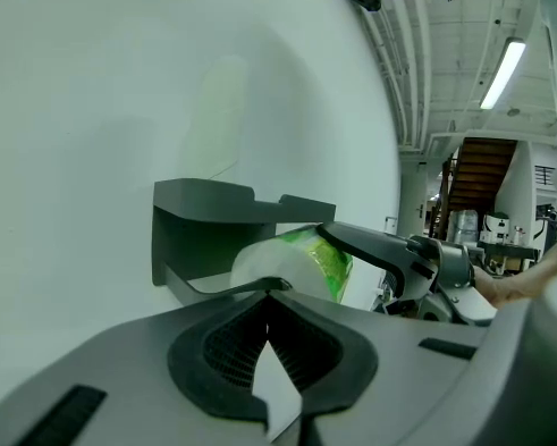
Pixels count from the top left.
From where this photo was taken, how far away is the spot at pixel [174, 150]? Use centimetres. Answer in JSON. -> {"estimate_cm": 13.4}
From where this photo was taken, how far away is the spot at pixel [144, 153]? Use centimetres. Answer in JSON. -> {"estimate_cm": 11.5}
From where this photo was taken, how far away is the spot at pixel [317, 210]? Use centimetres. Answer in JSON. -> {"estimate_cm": 16.0}
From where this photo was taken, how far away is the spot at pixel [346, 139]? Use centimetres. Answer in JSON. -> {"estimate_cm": 45.5}
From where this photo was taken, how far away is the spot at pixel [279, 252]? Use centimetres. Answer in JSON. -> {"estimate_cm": 13.2}
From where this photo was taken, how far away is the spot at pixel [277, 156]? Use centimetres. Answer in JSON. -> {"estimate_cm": 23.9}
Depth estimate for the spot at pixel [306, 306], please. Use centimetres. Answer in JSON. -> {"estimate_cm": 8.6}
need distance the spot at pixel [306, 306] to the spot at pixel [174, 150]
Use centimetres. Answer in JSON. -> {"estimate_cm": 16.4}
